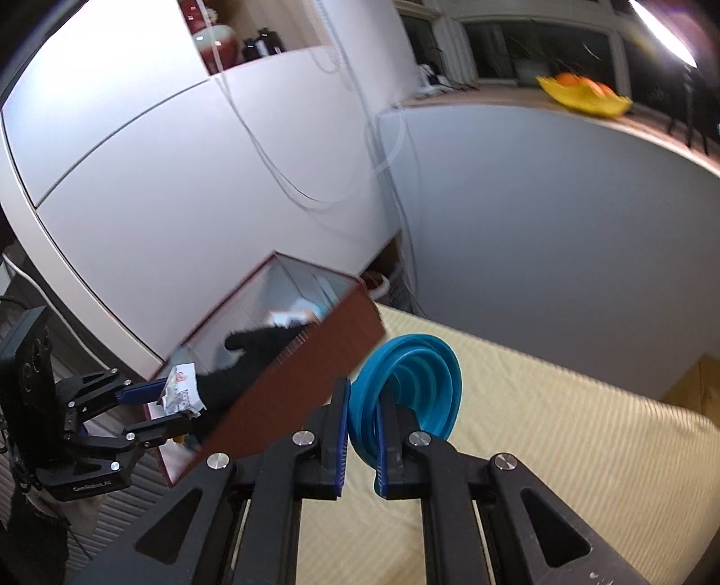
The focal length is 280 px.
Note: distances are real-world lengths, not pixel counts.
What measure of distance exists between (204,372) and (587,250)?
0.750m

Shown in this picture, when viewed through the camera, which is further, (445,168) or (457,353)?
(445,168)

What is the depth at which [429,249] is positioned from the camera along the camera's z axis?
741mm

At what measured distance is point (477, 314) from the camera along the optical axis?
0.807m

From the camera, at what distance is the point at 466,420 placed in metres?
0.256

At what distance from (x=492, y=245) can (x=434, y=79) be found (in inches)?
21.69

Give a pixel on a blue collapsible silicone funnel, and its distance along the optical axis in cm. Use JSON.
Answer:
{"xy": [414, 386], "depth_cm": 12.9}

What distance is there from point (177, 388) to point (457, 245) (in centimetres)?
66.6

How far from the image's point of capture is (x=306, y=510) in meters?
0.237

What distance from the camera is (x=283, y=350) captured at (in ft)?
1.020

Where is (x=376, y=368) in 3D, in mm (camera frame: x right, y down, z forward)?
(6, 21, 105)

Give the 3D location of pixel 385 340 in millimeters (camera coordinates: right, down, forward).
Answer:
(31, 35, 354)

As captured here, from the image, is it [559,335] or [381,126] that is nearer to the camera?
[381,126]

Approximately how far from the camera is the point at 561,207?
41.2cm

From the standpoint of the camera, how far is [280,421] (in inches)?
10.53

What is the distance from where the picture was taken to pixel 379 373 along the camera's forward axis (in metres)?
0.106

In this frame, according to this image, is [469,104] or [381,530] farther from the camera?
[469,104]

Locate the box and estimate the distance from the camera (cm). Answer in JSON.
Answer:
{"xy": [314, 360], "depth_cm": 27.5}

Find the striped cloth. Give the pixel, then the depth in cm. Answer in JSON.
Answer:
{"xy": [562, 450], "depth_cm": 19.4}

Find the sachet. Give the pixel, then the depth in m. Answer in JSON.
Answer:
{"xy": [182, 391], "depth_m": 0.173}

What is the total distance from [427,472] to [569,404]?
256mm
